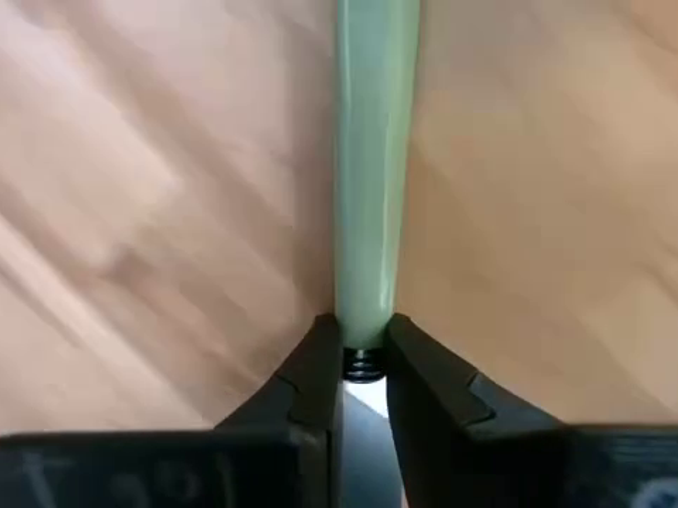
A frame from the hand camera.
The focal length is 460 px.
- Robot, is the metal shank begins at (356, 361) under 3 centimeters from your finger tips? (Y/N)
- Y
